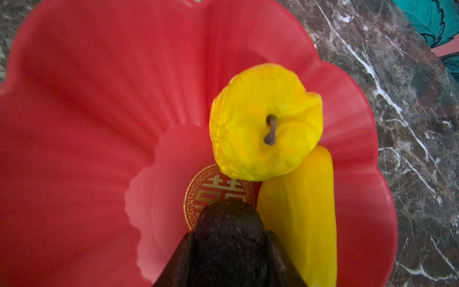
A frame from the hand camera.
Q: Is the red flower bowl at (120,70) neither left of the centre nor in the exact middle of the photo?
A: no
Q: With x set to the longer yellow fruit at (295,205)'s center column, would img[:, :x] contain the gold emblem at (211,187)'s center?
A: yes
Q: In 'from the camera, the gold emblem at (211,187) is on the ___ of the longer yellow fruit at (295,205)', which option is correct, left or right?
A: left
